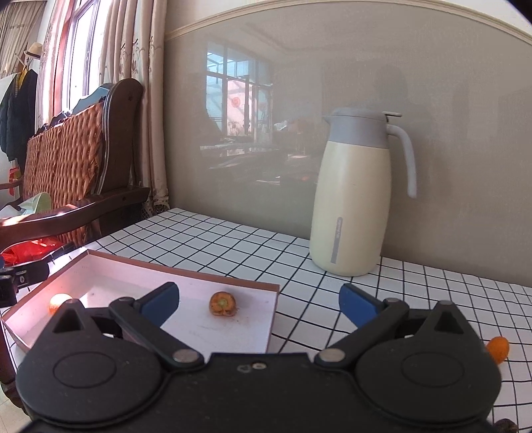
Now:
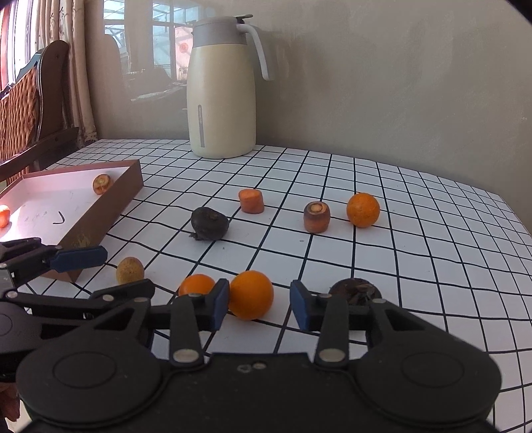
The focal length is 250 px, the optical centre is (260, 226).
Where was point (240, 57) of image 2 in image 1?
[385, 164]
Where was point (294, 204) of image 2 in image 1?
hidden
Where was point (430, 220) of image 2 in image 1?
[528, 343]
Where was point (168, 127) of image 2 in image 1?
[265, 214]
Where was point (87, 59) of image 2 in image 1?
[163, 109]
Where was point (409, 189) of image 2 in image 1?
[509, 309]
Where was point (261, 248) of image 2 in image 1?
hidden
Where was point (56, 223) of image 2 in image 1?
hidden
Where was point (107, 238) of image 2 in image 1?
hidden
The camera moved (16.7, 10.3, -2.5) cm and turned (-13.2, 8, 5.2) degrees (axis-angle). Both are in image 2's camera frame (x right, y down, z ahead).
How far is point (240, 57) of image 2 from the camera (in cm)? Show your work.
In image 1: (385, 164)
Lens distortion: too large to triangulate
Depth ~ 35.6 cm
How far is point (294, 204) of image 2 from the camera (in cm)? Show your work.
In image 1: hidden, so can't triangulate
Depth ~ 31.8 cm
